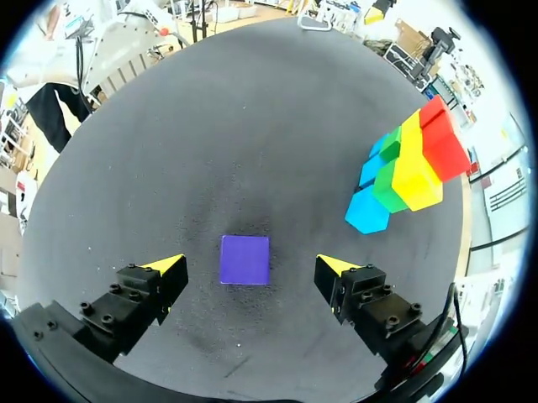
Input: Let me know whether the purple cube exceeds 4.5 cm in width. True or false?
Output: False
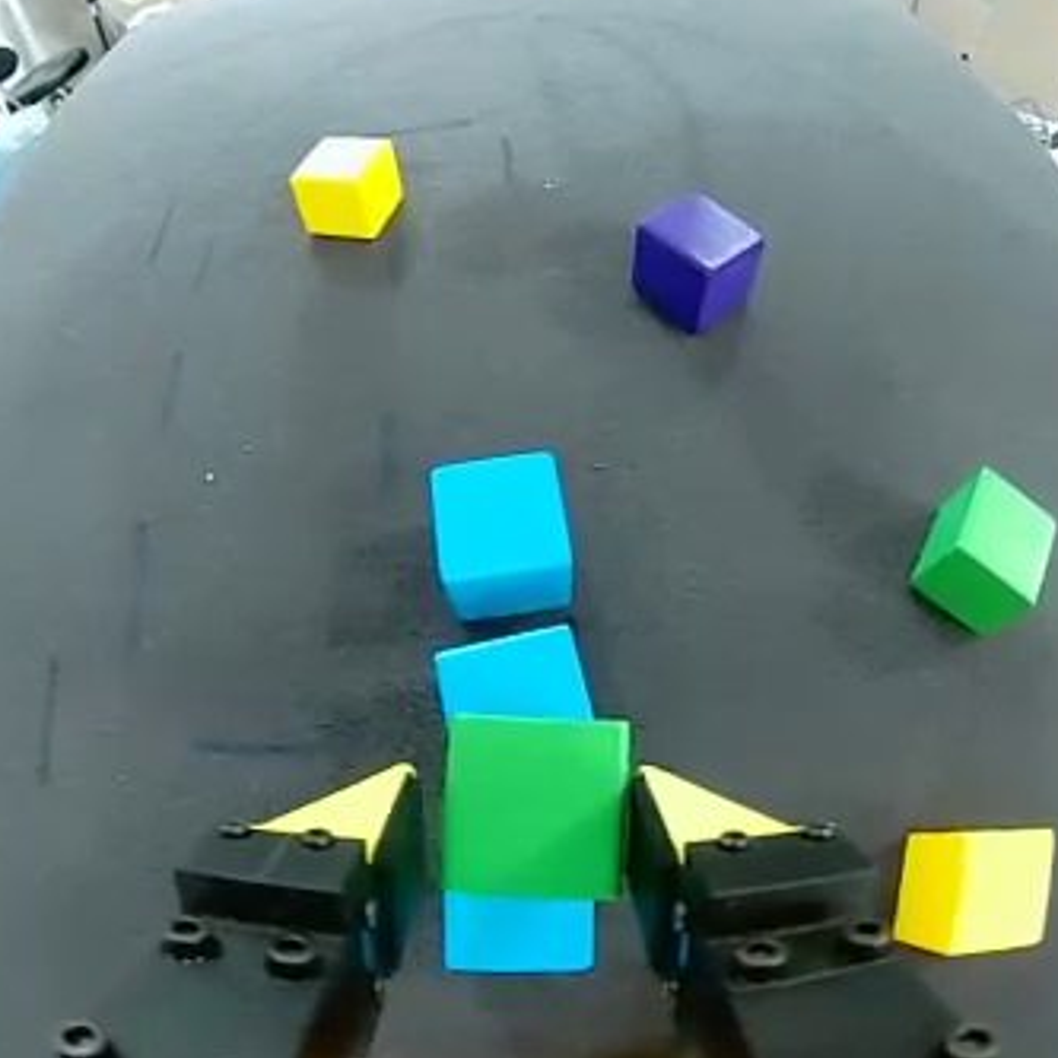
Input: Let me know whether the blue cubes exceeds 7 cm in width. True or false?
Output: False
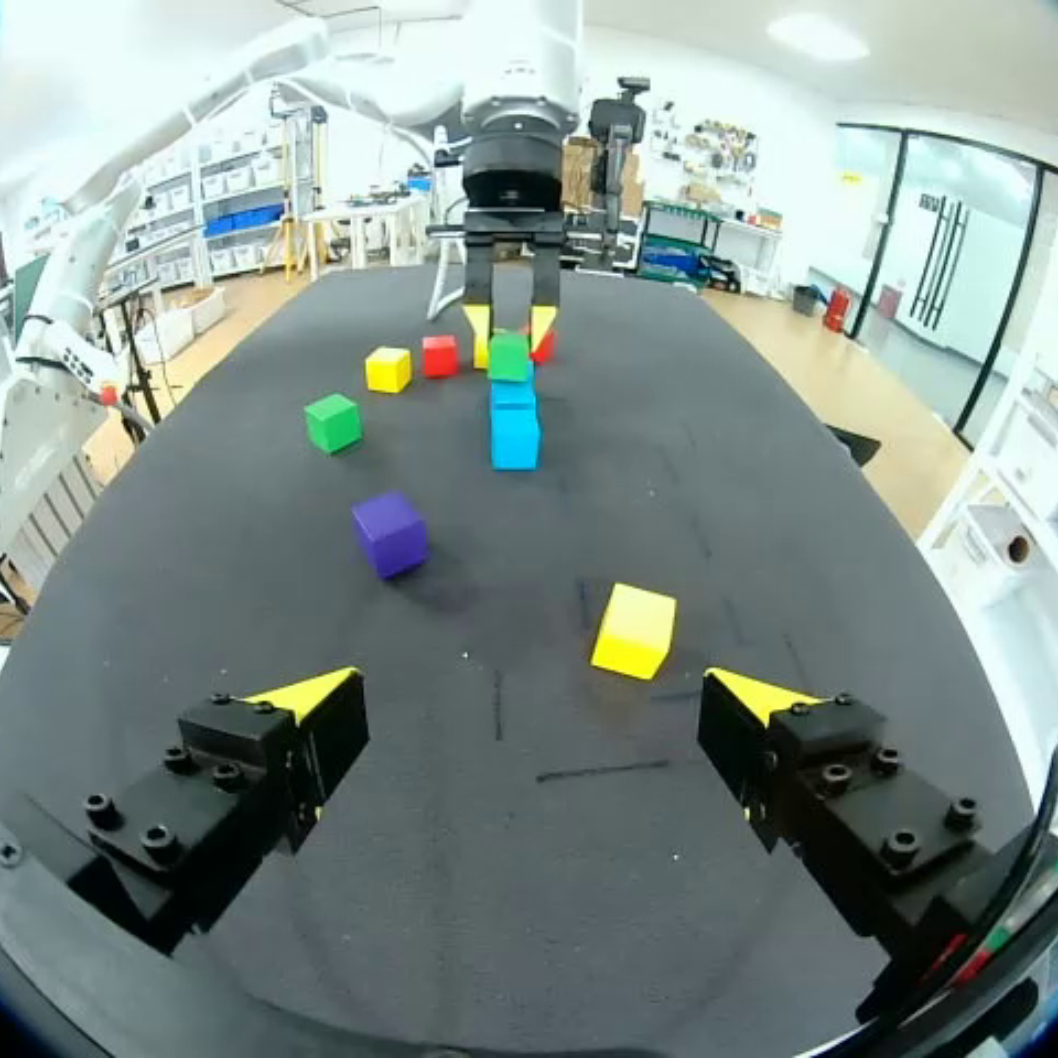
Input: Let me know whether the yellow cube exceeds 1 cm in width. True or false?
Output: True
